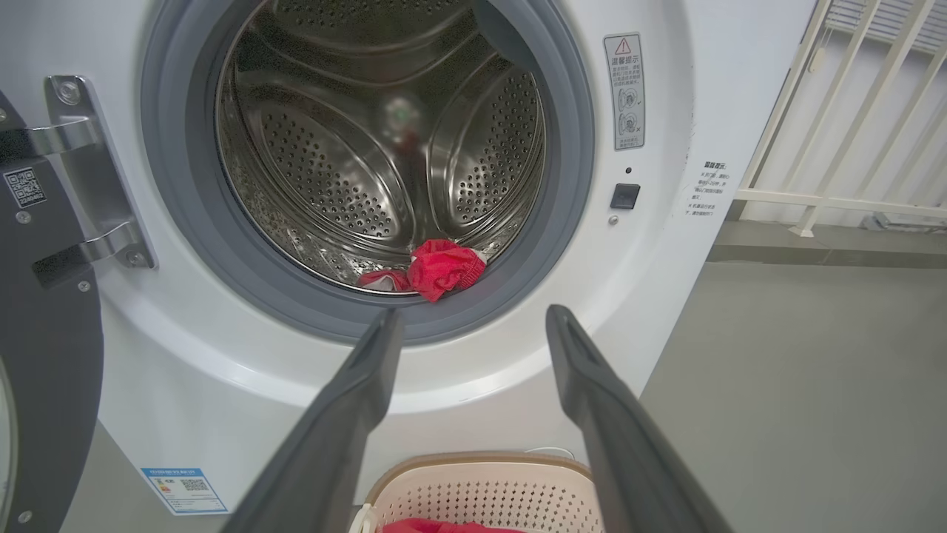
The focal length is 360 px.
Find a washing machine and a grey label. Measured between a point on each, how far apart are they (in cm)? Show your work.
Washing machine: pixel (710, 104), depth: about 26.5 cm
Grey label: pixel (625, 90), depth: about 27.0 cm
Difference in the image plane: about 6.5 cm
Depth difference = 27.0 - 26.5 = 0.5 cm
Straight-line distance = sqrt(difference in the image plane^2 + depth difference^2) = sqrt(6.5^2 + 0.5^2) = 6.5 cm
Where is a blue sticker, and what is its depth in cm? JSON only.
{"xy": [183, 490], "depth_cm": 43.0}
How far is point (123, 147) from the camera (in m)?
0.243
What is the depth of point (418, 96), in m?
0.562
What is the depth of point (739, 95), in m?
0.264
